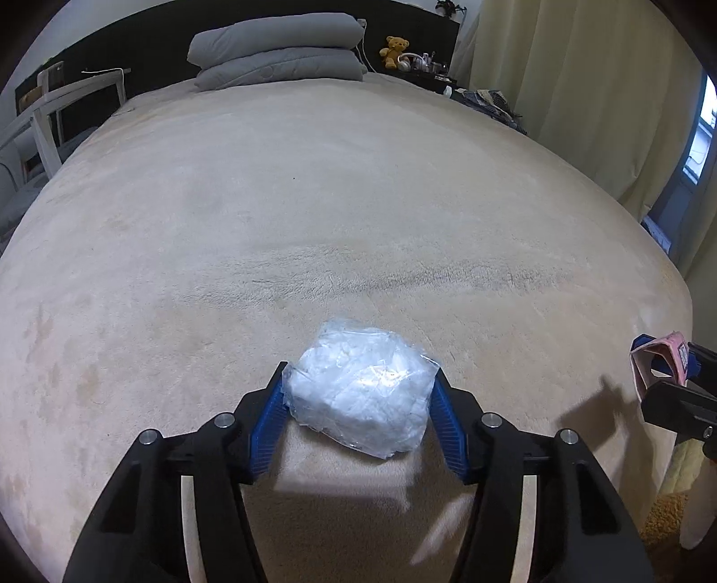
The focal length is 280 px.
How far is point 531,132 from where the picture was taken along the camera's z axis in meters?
1.092

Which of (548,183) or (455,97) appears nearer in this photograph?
(548,183)

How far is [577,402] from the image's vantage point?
132 millimetres

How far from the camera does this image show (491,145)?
17.63 inches

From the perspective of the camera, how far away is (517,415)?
0.414 ft

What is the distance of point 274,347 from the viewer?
0.132 metres

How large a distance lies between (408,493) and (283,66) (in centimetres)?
115.0

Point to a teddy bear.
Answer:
(395,50)

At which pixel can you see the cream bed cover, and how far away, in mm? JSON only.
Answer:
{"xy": [314, 202], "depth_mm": 209}

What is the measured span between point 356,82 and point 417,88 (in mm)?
461

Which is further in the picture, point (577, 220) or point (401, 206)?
point (577, 220)

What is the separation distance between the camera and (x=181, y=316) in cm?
12.9

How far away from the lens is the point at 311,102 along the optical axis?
46.0 centimetres

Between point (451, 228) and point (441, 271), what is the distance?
0.181 ft

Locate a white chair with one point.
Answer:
[45, 116]

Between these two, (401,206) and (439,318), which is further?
(401,206)

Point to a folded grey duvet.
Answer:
(280, 54)

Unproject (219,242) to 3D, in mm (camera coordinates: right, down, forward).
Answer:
(-95, -38, 166)

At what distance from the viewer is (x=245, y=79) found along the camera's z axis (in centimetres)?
68.3

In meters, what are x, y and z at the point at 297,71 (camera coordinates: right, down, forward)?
(-0.230, -0.831, 0.738)

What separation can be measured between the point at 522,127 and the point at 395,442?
169.7cm
